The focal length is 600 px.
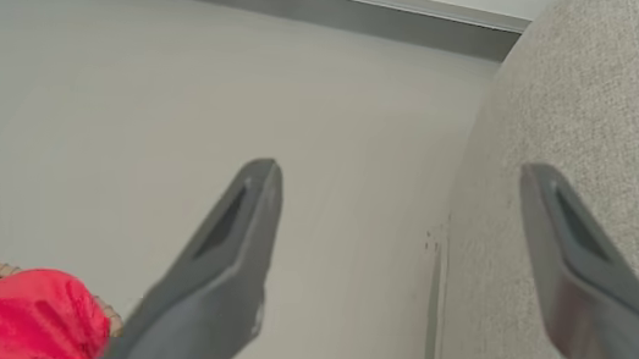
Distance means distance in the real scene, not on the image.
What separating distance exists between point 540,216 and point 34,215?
1.863ft

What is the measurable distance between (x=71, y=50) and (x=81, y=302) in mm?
473

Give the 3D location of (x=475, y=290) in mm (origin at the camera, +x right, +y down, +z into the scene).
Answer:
(75, 53, 282)

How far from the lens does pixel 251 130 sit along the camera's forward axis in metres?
0.655

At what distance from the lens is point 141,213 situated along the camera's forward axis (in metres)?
0.583

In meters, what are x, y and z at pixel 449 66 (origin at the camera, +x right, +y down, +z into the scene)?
(0.162, -0.142, 0.737)

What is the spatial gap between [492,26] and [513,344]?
53.2 cm

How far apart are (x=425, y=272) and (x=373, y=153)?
15.3 cm

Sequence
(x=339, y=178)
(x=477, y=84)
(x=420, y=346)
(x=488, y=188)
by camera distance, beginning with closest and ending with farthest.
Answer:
(x=488, y=188) → (x=420, y=346) → (x=339, y=178) → (x=477, y=84)

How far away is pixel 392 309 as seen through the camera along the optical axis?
0.530 m

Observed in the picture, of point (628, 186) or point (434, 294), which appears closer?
point (628, 186)

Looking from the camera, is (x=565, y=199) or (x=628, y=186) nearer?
(x=565, y=199)

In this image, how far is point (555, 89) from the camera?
27.1cm

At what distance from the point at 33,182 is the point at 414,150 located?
38.1cm

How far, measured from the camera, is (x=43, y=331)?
31.2cm

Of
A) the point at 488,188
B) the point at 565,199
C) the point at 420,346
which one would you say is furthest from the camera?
the point at 420,346

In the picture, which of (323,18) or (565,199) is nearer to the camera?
(565,199)

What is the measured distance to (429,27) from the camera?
30.78 inches

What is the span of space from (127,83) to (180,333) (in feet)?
2.145

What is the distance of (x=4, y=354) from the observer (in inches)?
11.85

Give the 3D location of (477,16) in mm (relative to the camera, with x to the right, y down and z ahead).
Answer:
(181, -188, 673)

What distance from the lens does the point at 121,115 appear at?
66.0cm

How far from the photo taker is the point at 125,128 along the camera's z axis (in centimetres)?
64.7
